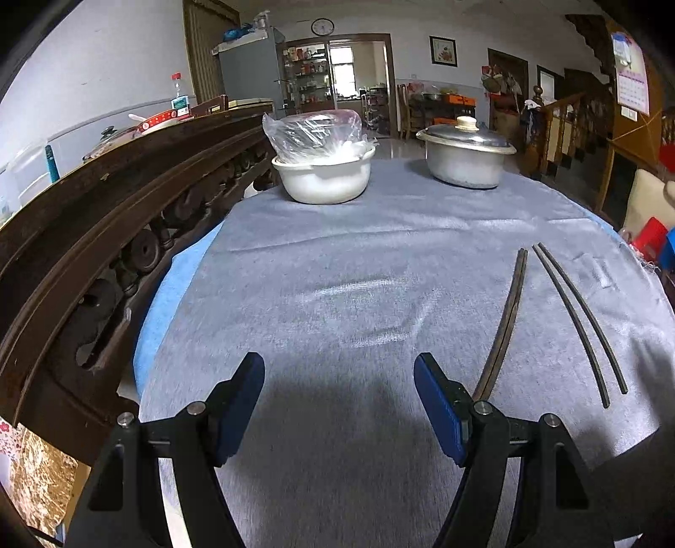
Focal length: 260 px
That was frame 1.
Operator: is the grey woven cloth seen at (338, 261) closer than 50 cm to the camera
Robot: Yes.
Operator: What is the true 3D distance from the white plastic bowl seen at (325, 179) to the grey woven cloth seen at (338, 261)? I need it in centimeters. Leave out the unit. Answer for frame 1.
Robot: 16.1
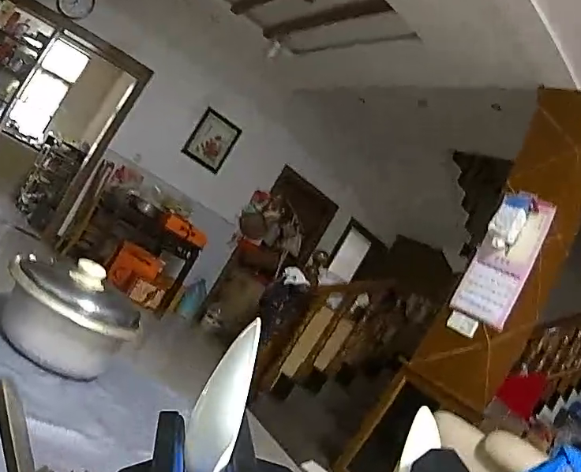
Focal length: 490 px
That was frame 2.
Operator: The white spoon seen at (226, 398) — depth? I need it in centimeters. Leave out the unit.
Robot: 10.9
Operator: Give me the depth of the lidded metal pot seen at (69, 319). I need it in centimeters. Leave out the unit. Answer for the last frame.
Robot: 54.8
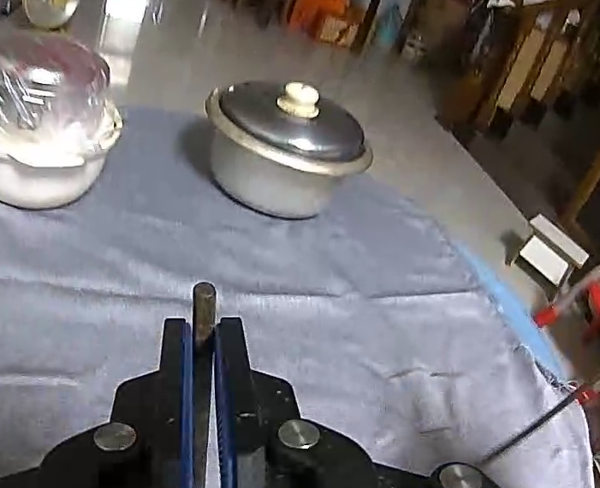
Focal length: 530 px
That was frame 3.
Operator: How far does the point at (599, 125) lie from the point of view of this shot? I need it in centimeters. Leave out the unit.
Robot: 292.4
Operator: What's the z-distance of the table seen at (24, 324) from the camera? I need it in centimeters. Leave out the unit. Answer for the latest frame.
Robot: 38.4
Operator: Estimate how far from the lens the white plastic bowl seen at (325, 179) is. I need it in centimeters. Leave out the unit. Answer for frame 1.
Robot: 37.6
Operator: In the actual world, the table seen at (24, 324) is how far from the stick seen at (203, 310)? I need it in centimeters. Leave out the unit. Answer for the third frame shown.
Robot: 32.9
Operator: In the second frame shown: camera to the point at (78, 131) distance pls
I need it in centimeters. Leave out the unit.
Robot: 453.1
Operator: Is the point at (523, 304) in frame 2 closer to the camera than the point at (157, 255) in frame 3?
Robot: No.
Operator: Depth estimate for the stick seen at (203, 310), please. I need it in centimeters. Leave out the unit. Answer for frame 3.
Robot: 12.7
